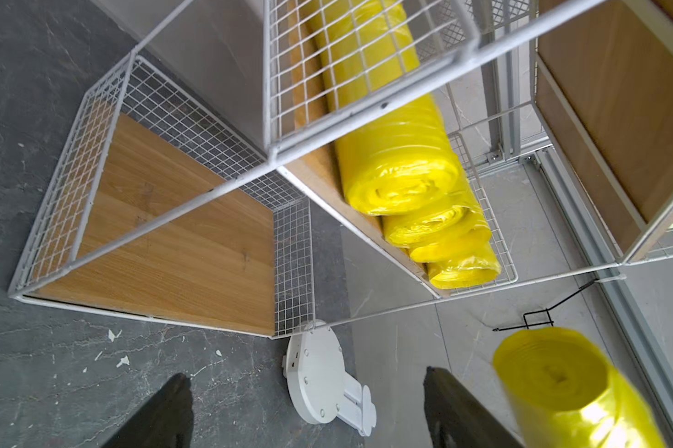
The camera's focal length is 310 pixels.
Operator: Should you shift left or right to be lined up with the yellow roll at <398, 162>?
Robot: right
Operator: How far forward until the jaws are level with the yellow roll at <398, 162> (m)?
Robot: 0.060
